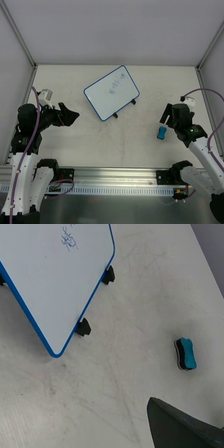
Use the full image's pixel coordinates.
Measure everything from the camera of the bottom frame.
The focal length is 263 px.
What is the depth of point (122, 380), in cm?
49.2
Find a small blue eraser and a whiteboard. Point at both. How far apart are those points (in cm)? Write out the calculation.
Small blue eraser: pixel (185, 354), depth ≈ 57.3 cm
Whiteboard: pixel (49, 273), depth ≈ 35.7 cm
Difference in the image plane ≈ 29.5 cm
Depth difference = 57.3 − 35.7 = 21.6 cm
Total distance = √(difference in the image plane² + depth difference²) = √(29.5² + 21.6²) = 36.6 cm
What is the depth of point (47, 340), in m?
0.374
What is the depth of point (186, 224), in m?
0.765
